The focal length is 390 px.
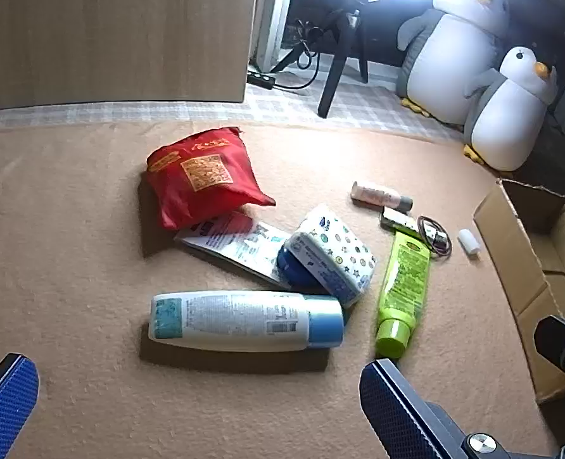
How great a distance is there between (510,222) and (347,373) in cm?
26.6

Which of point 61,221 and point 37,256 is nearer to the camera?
point 37,256

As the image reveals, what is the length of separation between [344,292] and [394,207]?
6.21 inches

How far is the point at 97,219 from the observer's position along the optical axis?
32.8 cm

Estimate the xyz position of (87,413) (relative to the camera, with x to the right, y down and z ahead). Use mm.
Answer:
(-127, 126, 219)

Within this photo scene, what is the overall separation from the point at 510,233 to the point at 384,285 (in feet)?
0.602

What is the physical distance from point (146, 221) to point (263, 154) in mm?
166

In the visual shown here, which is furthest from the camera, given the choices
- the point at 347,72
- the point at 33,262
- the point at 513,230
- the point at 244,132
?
the point at 347,72

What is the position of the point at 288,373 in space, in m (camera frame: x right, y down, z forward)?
(0.007, 0.107, 0.280)

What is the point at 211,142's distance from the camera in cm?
36.3

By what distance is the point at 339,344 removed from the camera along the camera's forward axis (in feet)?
0.947

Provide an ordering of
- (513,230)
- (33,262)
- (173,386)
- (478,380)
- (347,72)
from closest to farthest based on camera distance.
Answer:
(173,386) < (33,262) < (478,380) < (513,230) < (347,72)

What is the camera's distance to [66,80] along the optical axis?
1.377 ft

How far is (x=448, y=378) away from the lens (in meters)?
0.310

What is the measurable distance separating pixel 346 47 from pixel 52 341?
509 mm

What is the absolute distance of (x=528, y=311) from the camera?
1.159 feet

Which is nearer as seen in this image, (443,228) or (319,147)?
(443,228)

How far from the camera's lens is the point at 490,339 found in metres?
0.350

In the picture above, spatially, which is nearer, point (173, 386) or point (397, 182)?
point (173, 386)

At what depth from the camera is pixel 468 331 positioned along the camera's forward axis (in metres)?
0.349

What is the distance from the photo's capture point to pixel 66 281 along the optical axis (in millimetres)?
279

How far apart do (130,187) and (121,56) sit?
194mm

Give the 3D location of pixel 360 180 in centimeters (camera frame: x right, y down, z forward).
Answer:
(9.4, -5.7, 45.7)
